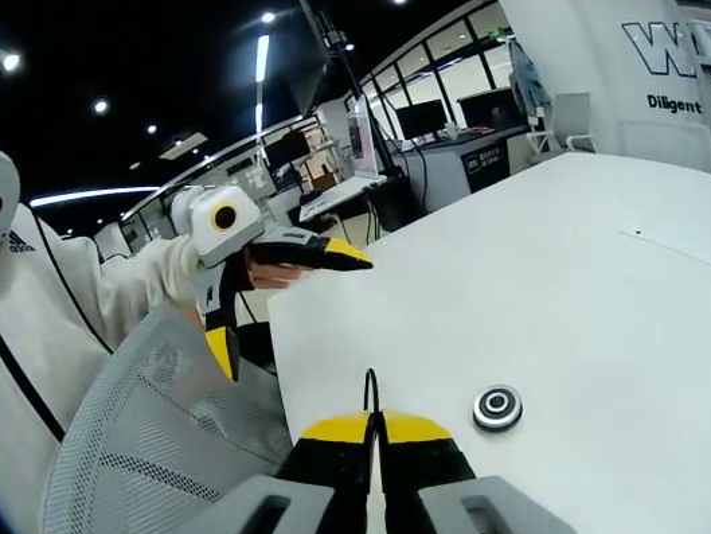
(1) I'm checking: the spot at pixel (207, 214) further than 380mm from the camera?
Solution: nope
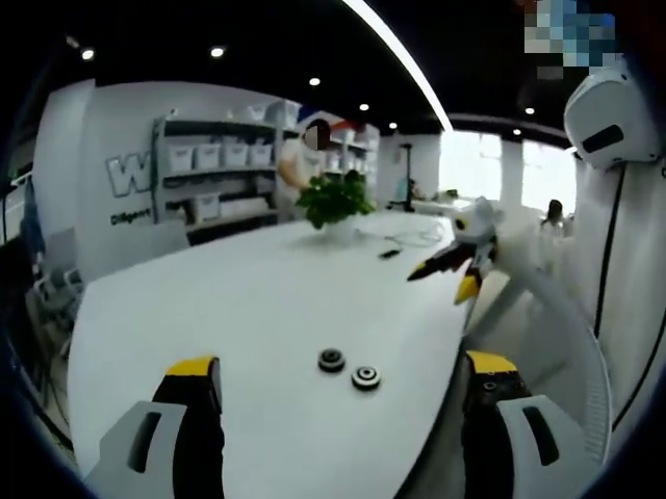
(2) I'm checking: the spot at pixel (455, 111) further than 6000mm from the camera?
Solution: nope
